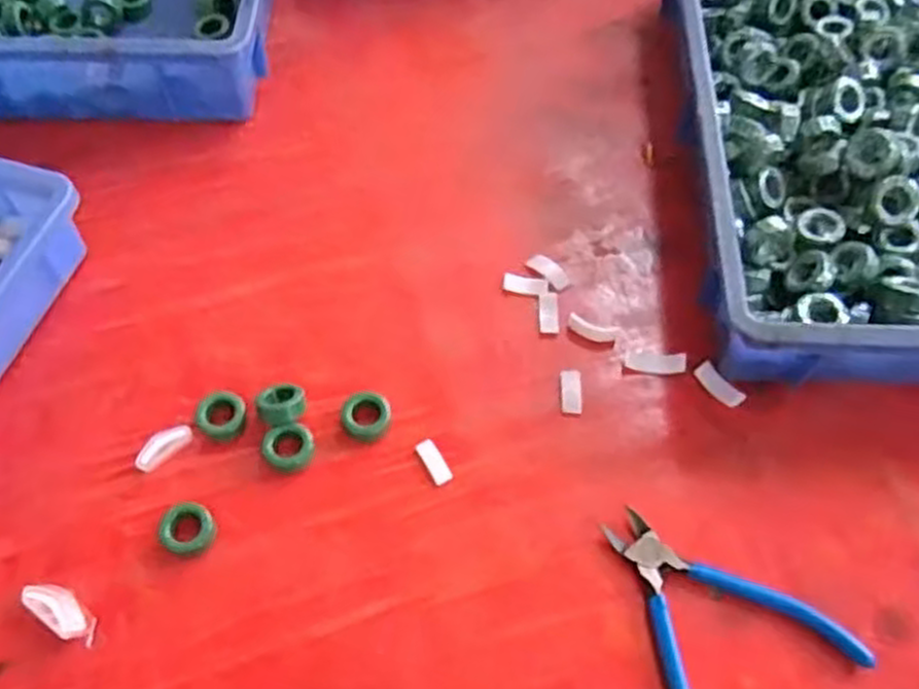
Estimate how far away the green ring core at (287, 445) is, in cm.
48.6
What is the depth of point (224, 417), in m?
0.494
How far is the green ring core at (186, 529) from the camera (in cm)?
46.6
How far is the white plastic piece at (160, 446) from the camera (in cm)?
49.1
